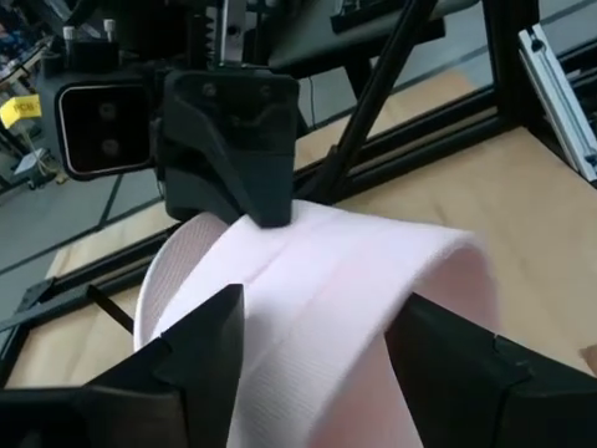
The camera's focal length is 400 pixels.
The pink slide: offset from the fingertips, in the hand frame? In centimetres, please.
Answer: right by 0.6, up by 0.8, forward by 0.0
